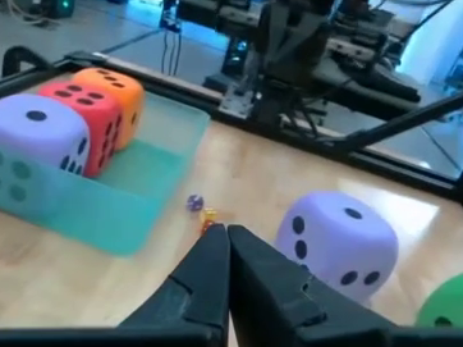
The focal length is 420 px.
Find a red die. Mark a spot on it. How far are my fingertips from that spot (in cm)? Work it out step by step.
Where the fingertips would meet: pixel (226, 240), depth ≈ 11.0 cm
Red die: pixel (97, 106), depth ≈ 41.2 cm
Forward = object depth - fingertip depth = 41.2 - 11.0 = 30.2 cm
Right of the fingertips ≈ -9.9 cm
Down from the fingertips ≈ -7.9 cm
Straight-line distance = √(forward² + right² + down²) = √(30.2² + (-9.9)² + (-7.9)²) = 32.7 cm
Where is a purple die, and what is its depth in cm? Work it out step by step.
Pixel: (335, 238)
Edges: (290, 207), (389, 273)
Span in the image = √((389 - 290)² + (273 - 207)²) = 119 px
Physical span ≈ 10.0 cm
Distance from the camera = focal length × physical span / span in the image = 420 × 10.0 / 119 = 35.3 cm
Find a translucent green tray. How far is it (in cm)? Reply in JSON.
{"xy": [100, 211], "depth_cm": 33.3}
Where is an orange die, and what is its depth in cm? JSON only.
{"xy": [111, 81], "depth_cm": 48.7}
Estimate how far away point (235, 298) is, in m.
0.089
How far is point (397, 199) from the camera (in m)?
0.639
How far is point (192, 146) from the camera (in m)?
0.546
